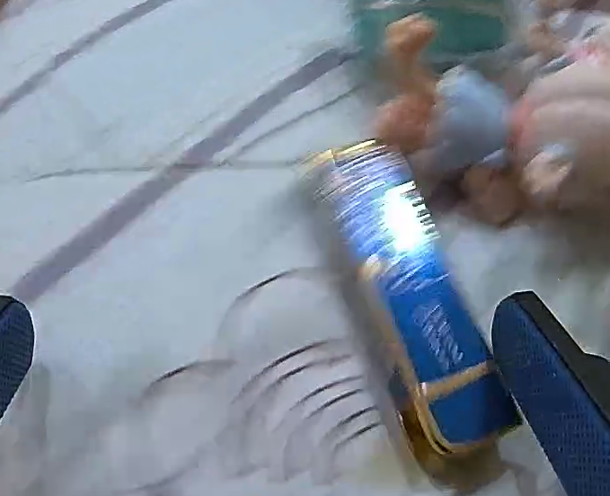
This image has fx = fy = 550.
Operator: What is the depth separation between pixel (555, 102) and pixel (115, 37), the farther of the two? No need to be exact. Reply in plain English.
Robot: Taking pixel (555, 102) as the reference, pixel (115, 37) is farther away by 5 cm.
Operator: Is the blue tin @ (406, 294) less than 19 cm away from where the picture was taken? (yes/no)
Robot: Yes
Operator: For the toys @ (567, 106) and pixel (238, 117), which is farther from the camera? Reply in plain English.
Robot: Depth comparison of the toys @ (567, 106) and pixel (238, 117): the farther is pixel (238, 117).
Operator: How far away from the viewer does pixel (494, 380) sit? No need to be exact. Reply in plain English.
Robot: Pixel (494, 380) lies at roughly 11 cm from the camera.
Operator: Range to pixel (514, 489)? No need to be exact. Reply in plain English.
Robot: Pixel (514, 489) is at a depth of 10 cm.
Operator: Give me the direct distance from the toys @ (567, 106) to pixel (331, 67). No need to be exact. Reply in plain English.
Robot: The distance from the toys @ (567, 106) to pixel (331, 67) is 8 cm.
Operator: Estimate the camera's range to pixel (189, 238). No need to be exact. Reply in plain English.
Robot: Pixel (189, 238) sits 13 cm from the camera.
